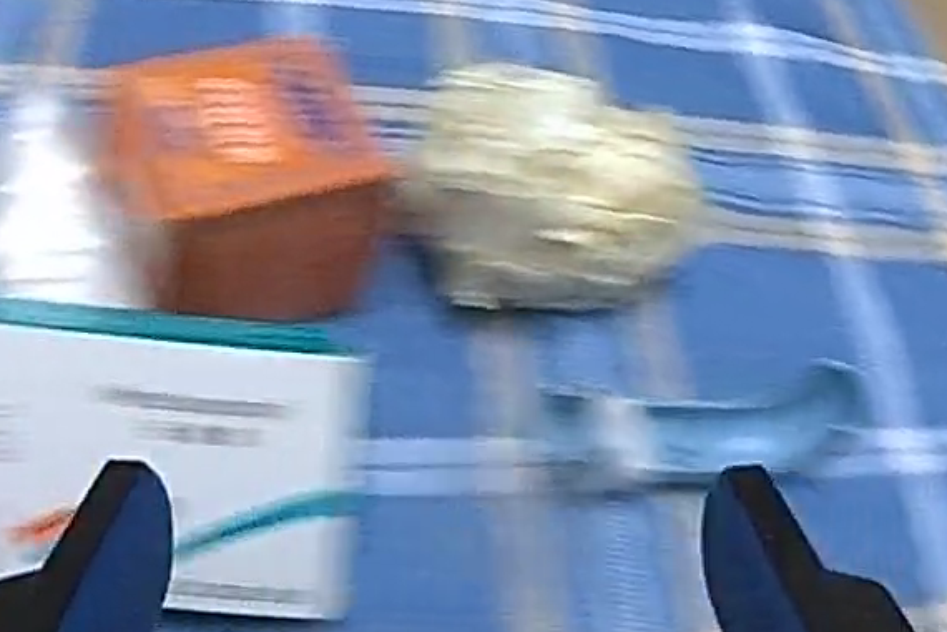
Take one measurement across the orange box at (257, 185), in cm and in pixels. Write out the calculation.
True span ≈ 5.6 cm
Opposite edges: (109, 209), (392, 164)
Span in the image = √((392 - 109)² + (209 - 164)²) = 287 px
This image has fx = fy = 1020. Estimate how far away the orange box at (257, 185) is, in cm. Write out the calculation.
Depth = focal length × true span / span in the image = 1020 × 5.6 / 287 = 19.9 cm
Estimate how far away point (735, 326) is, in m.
0.244
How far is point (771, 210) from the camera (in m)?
0.275
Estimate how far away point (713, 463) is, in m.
0.211
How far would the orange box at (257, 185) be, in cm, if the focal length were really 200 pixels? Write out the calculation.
Depth = focal length × true span / span in the image = 200 × 5.6 / 287 = 3.9 cm
